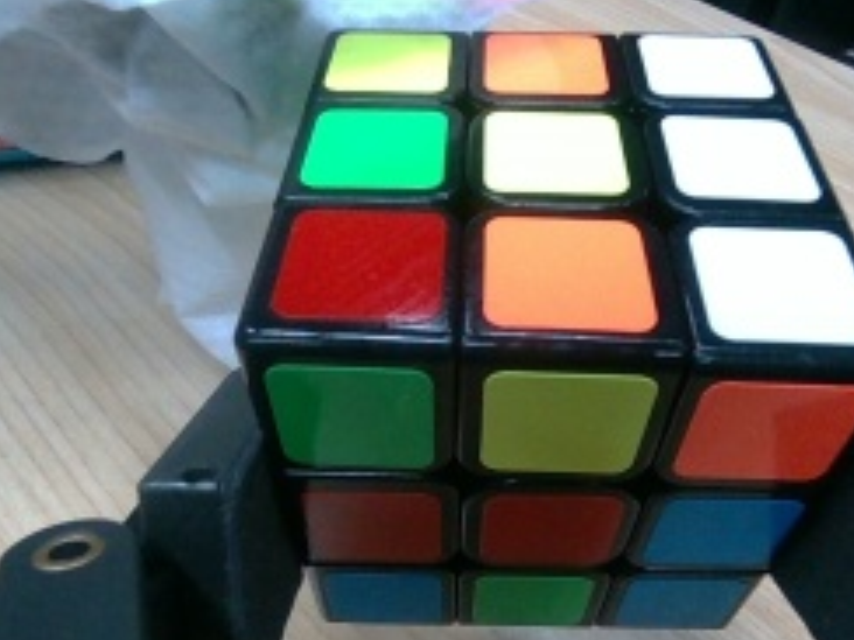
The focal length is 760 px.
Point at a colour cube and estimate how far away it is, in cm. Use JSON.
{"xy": [575, 361], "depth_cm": 6.5}
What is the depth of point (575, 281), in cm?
6.9
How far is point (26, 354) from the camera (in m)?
0.20
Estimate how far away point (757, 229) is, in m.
0.07
